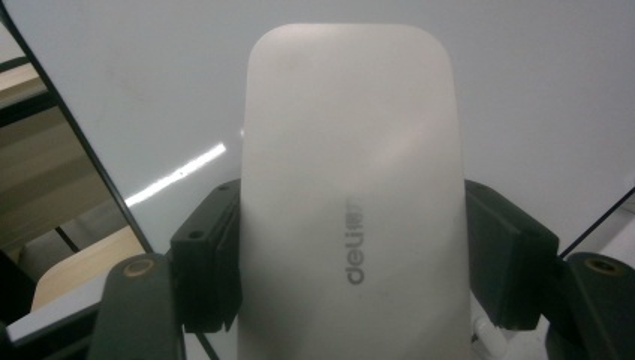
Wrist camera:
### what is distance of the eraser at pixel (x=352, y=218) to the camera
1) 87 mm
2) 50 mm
1

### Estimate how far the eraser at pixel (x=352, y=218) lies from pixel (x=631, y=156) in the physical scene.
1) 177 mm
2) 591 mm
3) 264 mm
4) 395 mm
3

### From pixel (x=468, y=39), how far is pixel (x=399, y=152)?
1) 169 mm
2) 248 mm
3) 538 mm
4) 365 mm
1

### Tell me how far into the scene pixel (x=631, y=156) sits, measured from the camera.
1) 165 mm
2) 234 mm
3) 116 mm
2

